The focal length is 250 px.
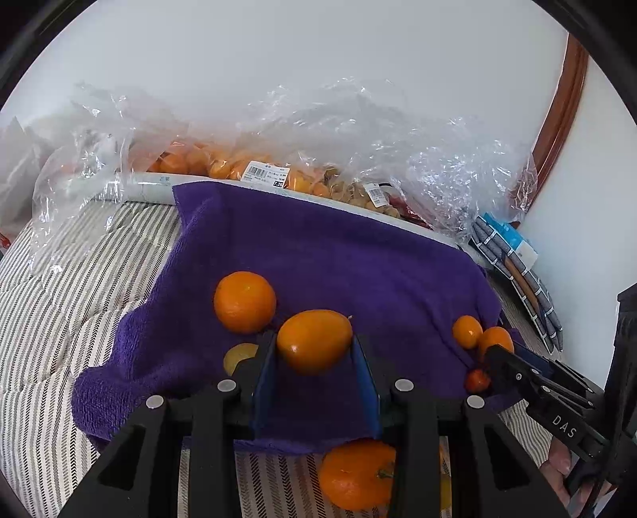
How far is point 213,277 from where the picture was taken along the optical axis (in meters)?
0.165

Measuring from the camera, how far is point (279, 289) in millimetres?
188

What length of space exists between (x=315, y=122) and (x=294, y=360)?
32.6 cm

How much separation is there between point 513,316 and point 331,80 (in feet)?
1.479

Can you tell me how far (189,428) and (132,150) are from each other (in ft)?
0.771

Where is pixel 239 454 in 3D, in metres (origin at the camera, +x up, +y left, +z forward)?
(-0.095, 0.040, 0.100)

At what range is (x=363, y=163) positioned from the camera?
0.338 m

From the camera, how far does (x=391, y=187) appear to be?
0.351 metres

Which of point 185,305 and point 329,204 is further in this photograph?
point 329,204

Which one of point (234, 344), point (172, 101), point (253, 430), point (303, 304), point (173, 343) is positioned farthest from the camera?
point (172, 101)

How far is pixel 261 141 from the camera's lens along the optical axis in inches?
12.24

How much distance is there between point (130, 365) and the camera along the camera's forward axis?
0.080m

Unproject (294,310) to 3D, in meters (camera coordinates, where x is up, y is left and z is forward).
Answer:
(-0.026, 0.015, 0.178)

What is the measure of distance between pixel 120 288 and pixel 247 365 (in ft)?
0.444

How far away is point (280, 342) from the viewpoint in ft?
0.360

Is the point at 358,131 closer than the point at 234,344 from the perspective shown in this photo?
No

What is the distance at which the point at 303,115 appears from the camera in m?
0.296
